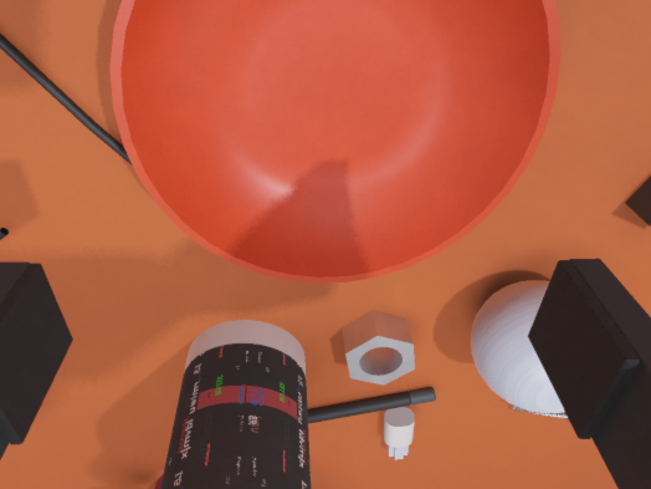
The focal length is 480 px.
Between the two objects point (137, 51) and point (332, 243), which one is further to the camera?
point (332, 243)

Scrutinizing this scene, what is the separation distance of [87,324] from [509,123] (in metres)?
0.204

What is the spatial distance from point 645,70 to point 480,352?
0.401ft

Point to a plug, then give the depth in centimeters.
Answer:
(398, 431), 27.9 centimeters

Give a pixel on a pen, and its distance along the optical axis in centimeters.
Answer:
[372,405], 27.3 centimeters

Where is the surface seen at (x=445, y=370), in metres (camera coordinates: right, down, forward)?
(0.066, 0.069, 0.269)

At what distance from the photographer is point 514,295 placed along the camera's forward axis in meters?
0.208

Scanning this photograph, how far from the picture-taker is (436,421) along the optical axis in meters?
0.298

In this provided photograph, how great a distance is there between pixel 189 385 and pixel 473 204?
144 mm

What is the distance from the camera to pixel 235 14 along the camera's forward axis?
0.149m

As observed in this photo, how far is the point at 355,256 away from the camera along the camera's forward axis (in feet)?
0.618

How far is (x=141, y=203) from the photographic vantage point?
0.633 feet

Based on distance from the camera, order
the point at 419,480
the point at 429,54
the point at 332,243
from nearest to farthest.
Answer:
the point at 429,54
the point at 332,243
the point at 419,480

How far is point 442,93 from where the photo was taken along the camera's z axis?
169mm

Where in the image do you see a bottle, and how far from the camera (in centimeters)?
(239, 442), 18.4 centimeters

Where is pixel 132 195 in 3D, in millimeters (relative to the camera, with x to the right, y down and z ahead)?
(-77, -19, 191)

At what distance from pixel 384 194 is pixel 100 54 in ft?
0.365

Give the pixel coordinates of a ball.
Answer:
(512, 347)

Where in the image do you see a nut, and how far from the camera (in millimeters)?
(379, 358), 249 millimeters

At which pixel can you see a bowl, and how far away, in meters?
(333, 97), 0.169 meters

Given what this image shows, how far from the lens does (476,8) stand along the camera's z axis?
14.7 centimetres

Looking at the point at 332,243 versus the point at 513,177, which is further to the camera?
the point at 332,243

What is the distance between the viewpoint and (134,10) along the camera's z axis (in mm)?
126
